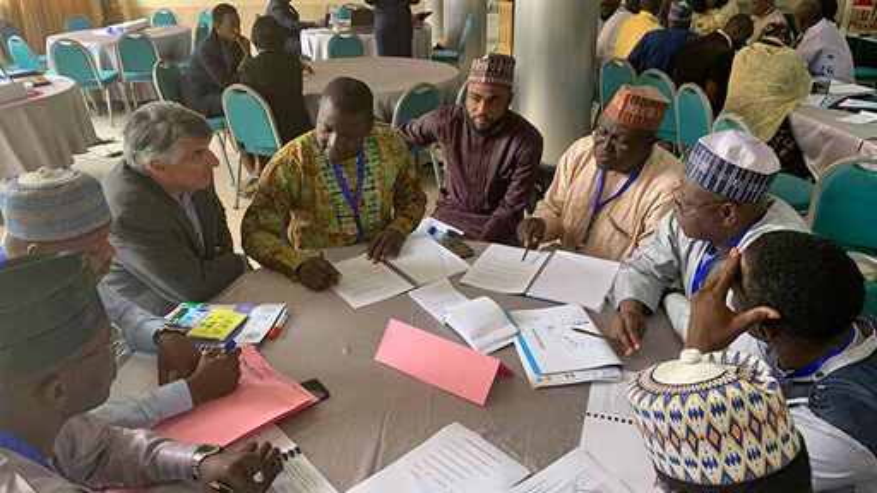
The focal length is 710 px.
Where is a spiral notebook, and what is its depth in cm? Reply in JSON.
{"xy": [396, 273], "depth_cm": 191.2}
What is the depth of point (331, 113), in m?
2.005
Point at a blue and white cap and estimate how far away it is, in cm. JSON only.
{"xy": [732, 166], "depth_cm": 160.5}
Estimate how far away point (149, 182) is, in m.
1.807
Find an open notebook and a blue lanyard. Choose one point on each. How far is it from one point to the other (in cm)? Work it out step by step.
Open notebook: pixel (543, 274), depth ≈ 189.3 cm
Blue lanyard: pixel (350, 196), depth ≈ 215.1 cm
Difference across the image ≈ 59.7 cm
Depth difference = 215.1 − 189.3 = 25.8 cm
Total distance = √(difference across the image² + depth difference²) = √(59.7² + 25.8²) = 65.0 cm
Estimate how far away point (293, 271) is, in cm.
186.8
